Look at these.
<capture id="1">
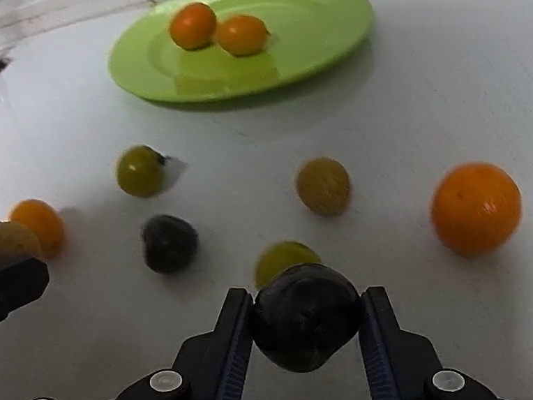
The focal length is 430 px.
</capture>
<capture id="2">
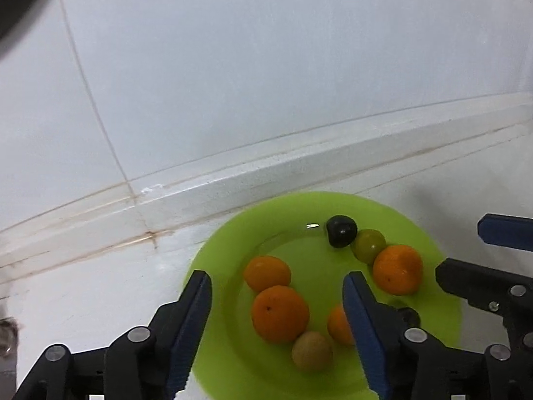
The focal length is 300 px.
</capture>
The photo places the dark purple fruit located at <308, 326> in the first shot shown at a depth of 10 cm.
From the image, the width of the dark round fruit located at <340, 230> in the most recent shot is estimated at 3 cm.
